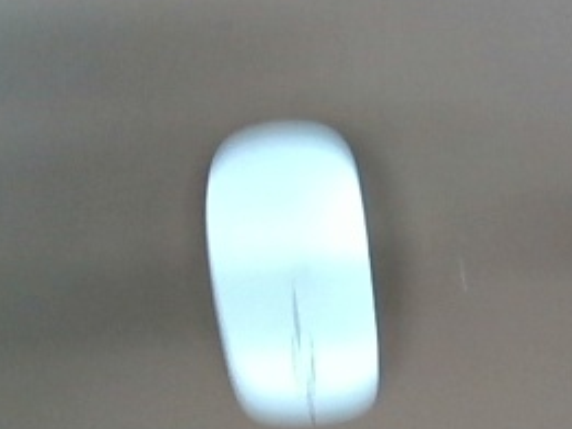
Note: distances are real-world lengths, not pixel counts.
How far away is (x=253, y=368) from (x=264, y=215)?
64 mm

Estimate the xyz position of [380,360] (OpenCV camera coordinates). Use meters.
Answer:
(0.039, 0.059, 0.350)

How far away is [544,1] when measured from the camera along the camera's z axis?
0.298 metres

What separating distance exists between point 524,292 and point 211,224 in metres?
0.127

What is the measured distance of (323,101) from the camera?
317mm

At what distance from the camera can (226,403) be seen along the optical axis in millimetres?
362

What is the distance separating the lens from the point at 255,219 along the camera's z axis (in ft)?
1.053

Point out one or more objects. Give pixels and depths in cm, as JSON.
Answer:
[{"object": "mouse", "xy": [296, 272], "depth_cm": 32.5}]

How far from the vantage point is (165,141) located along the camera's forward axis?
0.327 m

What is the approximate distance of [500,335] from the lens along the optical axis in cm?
34.2

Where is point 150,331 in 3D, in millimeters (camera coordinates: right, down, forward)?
(-54, 47, 354)

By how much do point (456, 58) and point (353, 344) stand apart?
0.117 meters

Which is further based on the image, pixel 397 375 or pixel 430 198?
pixel 397 375

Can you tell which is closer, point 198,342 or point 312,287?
point 312,287

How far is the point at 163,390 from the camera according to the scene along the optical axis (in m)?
0.362

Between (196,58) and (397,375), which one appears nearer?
(196,58)

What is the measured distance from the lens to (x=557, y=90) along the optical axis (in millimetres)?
308

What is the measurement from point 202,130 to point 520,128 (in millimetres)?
120
